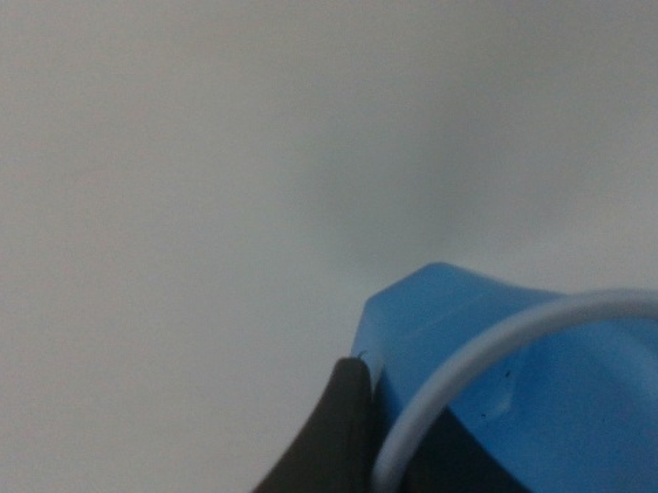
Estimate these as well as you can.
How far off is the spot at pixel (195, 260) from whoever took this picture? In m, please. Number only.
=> 0.204
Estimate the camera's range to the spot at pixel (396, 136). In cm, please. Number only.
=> 20.3
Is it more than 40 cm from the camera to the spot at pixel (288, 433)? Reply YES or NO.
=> NO
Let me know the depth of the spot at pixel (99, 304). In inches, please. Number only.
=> 8.1
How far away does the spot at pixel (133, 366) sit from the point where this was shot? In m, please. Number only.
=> 0.206
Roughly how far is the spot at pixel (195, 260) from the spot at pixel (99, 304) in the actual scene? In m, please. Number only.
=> 0.034
